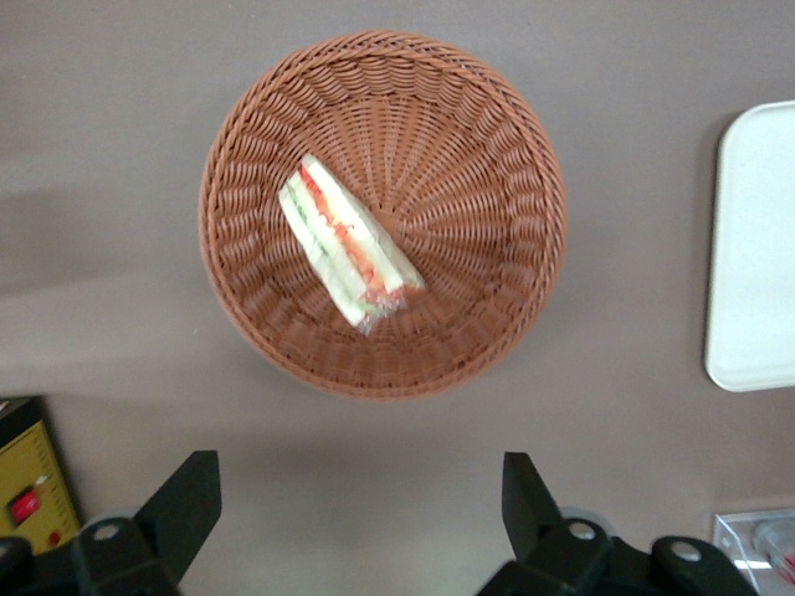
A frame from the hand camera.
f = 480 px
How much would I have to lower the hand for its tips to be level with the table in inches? 11.7
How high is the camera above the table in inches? 17.2
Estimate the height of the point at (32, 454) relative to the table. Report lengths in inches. 1.3
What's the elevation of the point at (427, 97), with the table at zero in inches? 0.7
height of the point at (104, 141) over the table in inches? 0.0
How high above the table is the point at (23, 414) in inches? 1.0
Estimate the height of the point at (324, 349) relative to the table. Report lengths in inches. 1.2
